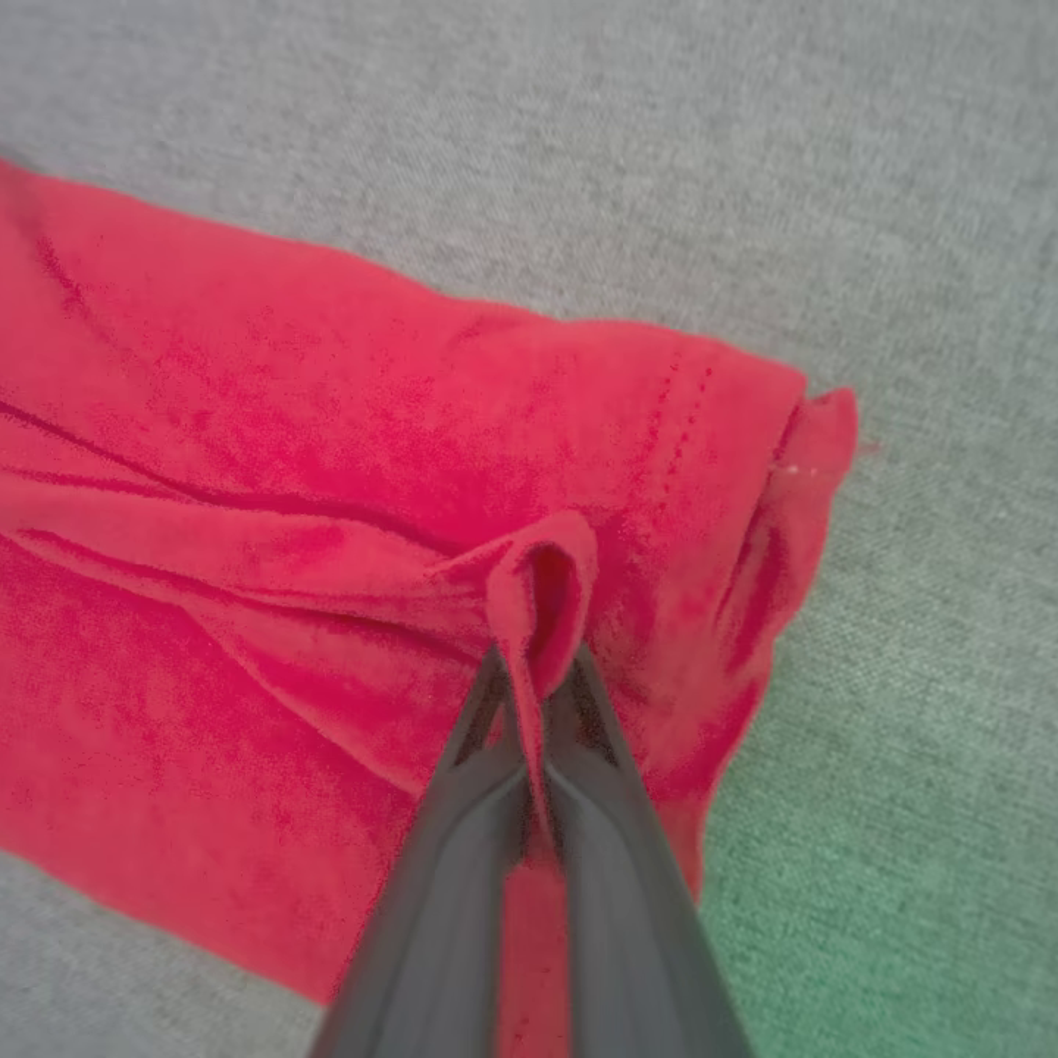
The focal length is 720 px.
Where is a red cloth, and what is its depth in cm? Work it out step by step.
Pixel: (94, 497)
Opposite edges: (47, 868), (227, 226)
Apparent span = √((227 - 47)² + (868 - 226)²) = 667 px
Real span ≈ 11.4 cm
Depth = focal length × real span / apparent span = 720 × 11.4 / 667 = 12.3 cm
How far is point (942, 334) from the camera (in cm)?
11.6
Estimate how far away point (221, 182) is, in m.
0.14
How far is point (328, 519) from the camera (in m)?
0.11
